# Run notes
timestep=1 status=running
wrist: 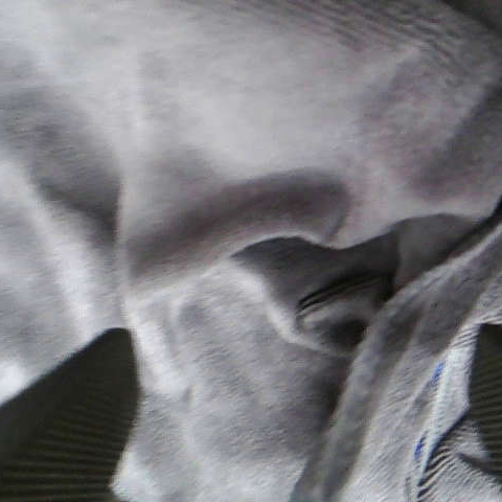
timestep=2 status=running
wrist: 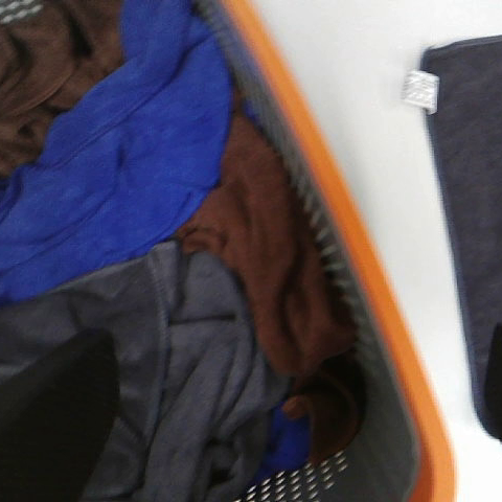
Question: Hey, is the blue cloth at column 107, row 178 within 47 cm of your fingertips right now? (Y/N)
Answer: Y

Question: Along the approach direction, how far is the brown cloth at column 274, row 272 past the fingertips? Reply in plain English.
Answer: The remaining forward travel before the fingers are even with the brown cloth at column 274, row 272 is 18.9 cm.

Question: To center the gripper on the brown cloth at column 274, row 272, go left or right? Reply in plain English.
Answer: To line up with the brown cloth at column 274, row 272, the gripper must shift left.

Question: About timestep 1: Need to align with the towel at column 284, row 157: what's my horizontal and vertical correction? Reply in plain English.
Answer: You point straight at the towel at column 284, row 157 after moving 0.4 cm to the left and 4.4 cm up.

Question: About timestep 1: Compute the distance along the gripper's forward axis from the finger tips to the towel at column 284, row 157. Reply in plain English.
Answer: The along-axis distance from the fingertips to the towel at column 284, row 157 works out to 2.4 cm.

